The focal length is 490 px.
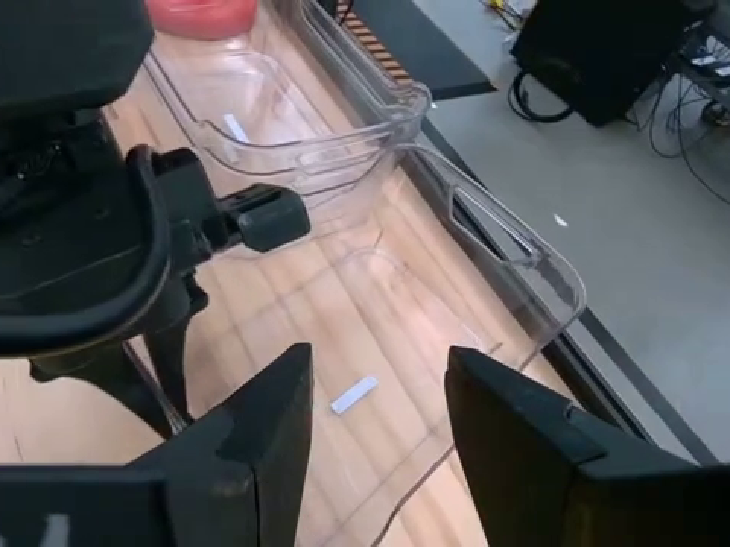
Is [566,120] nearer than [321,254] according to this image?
No

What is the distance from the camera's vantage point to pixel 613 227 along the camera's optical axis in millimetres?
1917

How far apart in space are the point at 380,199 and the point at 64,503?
454mm

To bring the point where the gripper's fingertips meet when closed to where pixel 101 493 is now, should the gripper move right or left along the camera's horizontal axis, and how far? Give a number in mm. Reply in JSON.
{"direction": "left", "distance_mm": 23}

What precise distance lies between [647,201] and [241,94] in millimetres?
2026

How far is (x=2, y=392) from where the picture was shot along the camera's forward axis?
0.949 ft

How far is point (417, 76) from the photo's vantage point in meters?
2.14

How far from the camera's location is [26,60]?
0.11 m

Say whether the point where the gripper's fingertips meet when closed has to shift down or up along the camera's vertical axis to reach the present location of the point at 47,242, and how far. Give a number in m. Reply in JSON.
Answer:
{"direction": "up", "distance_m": 0.029}

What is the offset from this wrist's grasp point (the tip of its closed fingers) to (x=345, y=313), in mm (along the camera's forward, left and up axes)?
(285, 20, -13)

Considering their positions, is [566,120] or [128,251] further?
[566,120]

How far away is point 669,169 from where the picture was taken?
226.7cm

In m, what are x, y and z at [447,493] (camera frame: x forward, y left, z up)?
(0.340, -0.056, -0.151)

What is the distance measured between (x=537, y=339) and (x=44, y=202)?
387 mm

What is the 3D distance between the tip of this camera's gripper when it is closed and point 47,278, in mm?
103

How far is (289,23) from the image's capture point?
1.983 feet

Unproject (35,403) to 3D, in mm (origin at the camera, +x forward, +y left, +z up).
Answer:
(292, 204, -80)

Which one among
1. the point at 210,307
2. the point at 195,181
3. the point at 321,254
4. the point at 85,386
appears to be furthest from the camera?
the point at 321,254

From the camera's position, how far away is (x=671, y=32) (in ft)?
6.35

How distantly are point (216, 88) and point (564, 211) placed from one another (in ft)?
5.43

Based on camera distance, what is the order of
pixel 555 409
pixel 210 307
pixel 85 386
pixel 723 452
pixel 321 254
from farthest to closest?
pixel 723 452
pixel 321 254
pixel 210 307
pixel 85 386
pixel 555 409

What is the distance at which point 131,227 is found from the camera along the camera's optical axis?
148 millimetres

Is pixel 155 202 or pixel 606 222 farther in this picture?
pixel 606 222

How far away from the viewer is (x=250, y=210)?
0.22 metres

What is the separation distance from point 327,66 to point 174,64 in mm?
169

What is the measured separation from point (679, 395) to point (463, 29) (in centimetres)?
193.2

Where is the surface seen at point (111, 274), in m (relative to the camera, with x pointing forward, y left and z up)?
(0.142, 0.075, 0.000)
